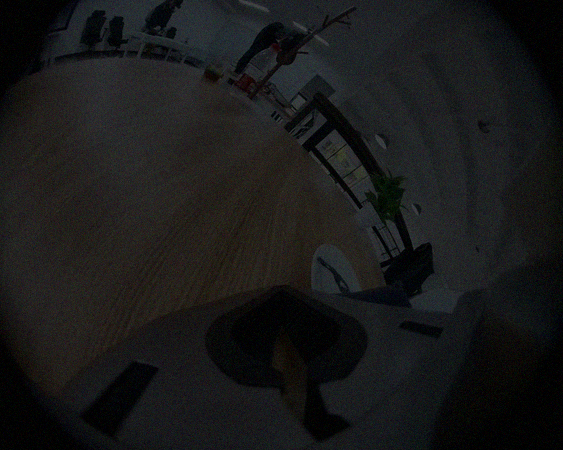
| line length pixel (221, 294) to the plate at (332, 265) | 16 centimetres |
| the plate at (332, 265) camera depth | 19 centimetres |
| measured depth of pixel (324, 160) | 76 centimetres |
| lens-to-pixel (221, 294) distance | 8 centimetres |
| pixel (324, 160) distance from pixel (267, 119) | 47 centimetres |
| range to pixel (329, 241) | 23 centimetres |
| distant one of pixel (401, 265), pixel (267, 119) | Pixel (401, 265) |
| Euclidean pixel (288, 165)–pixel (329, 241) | 19 centimetres |
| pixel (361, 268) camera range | 30 centimetres |
